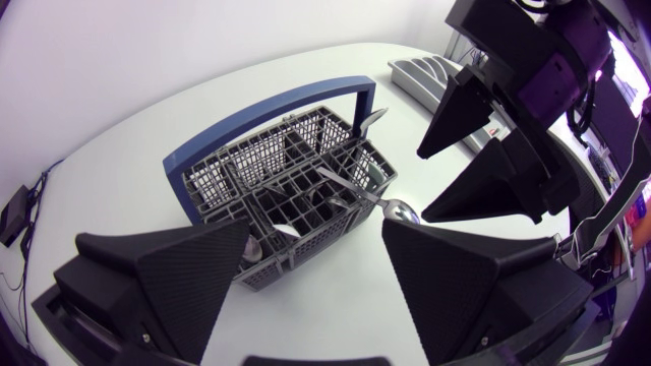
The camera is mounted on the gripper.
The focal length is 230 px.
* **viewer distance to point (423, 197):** 38.2 centimetres
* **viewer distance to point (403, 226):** 8.8 centimetres
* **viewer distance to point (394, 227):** 9.5 centimetres
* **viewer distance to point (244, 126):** 15.8 centimetres
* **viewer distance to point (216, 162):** 26.3 centimetres
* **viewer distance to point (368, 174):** 24.6 centimetres
